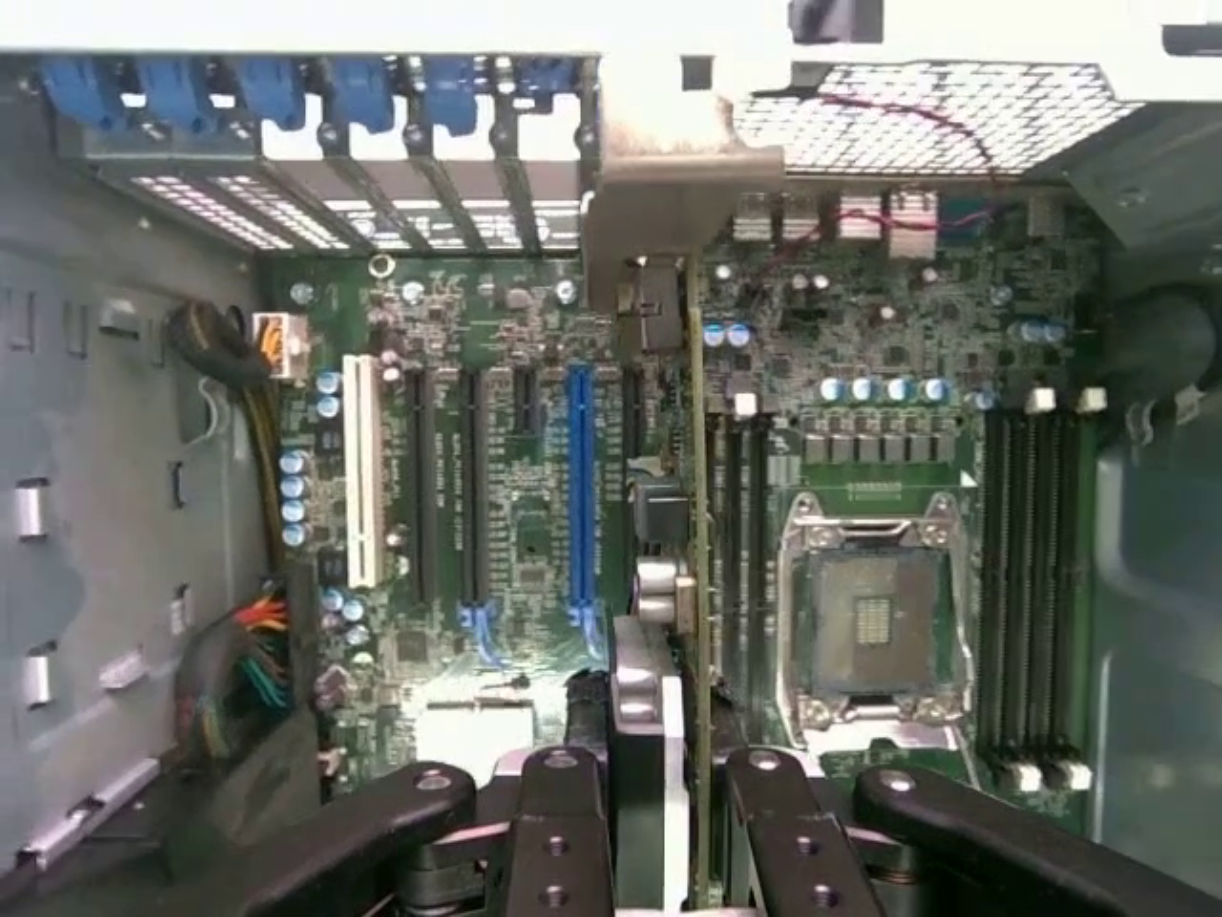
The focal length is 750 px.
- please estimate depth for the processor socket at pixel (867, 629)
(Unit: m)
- 0.298 m or so.
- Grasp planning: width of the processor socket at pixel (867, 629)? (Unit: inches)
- Maybe 3.0 in.
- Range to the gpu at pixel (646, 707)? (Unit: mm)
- 121 mm, roughly.
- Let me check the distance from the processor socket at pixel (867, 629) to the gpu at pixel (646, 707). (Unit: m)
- I get 0.203 m.
